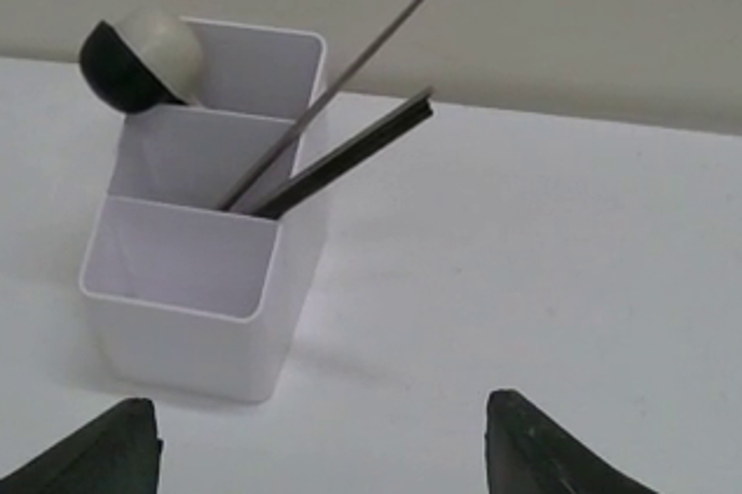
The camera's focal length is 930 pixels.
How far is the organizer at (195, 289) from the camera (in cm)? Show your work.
True size: about 19.6 cm
Opposite edges: (164, 387), (266, 30)
Size in the image = sqrt((266 - 164)^2 + (387 - 30)^2) = 371 px
Distance = focal length * true size / size in the image = 930 * 19.6 / 371 = 49.1 cm
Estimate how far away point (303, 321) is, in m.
0.528
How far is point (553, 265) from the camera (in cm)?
55.5
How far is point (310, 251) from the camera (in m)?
0.530
